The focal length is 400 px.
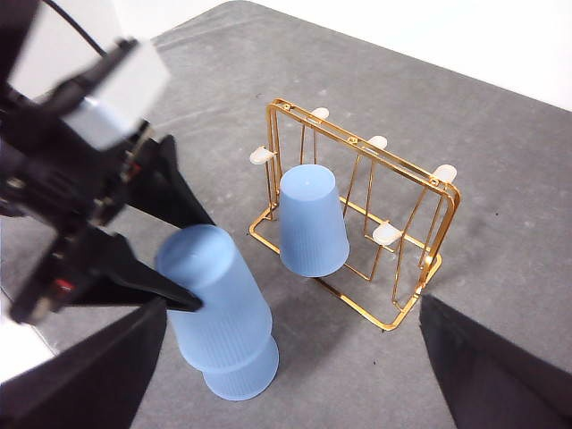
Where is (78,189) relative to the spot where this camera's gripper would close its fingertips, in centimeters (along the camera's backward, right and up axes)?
(-9.9, -11.9, 4.3)

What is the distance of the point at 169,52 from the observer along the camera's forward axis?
0.865 m

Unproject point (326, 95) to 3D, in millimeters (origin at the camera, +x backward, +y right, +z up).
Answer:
(-744, 62, 218)

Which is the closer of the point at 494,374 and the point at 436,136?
the point at 494,374

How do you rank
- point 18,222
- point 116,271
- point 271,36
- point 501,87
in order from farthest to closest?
point 271,36 → point 501,87 → point 18,222 → point 116,271

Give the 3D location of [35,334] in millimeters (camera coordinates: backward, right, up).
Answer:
(-469, -299, -141)

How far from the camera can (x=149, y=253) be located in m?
0.536

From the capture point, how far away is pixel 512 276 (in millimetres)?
489

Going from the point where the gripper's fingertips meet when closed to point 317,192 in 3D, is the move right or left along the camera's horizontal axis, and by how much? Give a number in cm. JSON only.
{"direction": "right", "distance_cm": 2.3}

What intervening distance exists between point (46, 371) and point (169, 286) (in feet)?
0.600

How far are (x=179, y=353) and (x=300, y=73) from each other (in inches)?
22.35

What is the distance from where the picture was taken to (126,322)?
0.103 meters

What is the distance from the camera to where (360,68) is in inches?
31.22

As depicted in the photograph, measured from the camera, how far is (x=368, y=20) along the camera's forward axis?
2.729 ft

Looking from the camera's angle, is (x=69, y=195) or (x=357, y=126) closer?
(x=69, y=195)

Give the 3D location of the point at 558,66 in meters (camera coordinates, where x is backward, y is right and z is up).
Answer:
(-0.659, 0.433, 0.240)

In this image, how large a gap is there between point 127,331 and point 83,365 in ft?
0.052

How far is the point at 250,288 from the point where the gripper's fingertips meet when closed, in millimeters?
204

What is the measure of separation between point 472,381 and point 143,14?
150.2 centimetres

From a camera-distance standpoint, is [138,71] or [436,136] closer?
[138,71]

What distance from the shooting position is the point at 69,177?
0.718 ft

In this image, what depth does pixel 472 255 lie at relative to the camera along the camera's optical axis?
0.511 metres

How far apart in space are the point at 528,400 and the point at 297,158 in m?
0.581

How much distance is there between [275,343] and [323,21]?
74.2cm

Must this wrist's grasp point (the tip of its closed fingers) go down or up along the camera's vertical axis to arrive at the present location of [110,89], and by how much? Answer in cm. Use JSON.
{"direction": "up", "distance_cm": 9.0}

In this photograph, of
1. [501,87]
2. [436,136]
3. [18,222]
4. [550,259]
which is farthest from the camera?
[501,87]

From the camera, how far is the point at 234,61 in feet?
2.729
